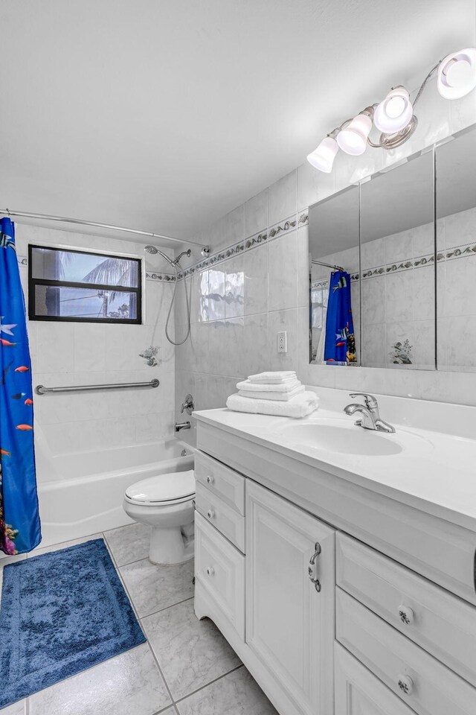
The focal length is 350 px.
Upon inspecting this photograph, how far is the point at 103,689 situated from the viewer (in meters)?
1.21

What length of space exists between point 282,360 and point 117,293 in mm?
1741

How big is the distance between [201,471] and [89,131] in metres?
1.50

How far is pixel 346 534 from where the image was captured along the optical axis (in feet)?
2.63

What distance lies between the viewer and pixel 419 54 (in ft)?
3.57

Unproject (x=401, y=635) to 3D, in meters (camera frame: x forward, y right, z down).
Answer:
(0.67, 0.32, 0.53)

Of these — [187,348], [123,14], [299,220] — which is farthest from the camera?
[187,348]

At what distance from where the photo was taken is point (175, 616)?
1.55 metres

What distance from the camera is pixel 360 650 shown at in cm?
76

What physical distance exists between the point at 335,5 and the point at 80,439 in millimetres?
2833

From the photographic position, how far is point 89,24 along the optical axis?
1.01m

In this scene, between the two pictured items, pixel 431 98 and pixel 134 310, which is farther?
pixel 134 310

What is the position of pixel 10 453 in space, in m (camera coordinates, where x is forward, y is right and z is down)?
(1.98, -1.29, 0.54)

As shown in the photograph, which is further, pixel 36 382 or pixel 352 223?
pixel 36 382

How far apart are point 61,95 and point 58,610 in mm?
2139

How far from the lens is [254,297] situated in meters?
2.07

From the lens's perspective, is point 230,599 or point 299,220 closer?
point 230,599

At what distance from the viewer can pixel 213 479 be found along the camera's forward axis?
1341 mm

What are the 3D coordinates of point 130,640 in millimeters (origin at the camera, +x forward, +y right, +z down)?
(1420, -435, 1142)

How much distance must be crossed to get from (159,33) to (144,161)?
75cm

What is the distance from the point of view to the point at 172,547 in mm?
1956

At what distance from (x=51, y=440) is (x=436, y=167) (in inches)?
112

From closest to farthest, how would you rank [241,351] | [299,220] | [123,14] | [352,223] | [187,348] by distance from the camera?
[123,14]
[352,223]
[299,220]
[241,351]
[187,348]
